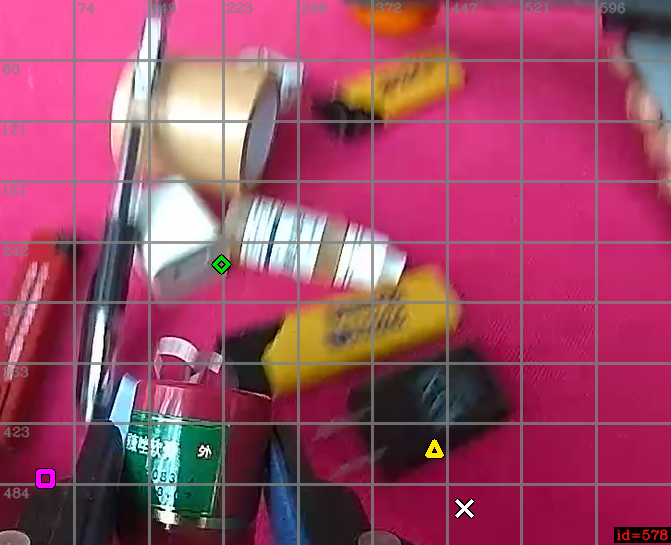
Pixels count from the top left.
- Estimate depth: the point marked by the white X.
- approx. 0.162 m
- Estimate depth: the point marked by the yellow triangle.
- approx. 0.161 m
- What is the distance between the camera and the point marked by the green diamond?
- approx. 0.188 m
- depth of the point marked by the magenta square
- approx. 0.146 m
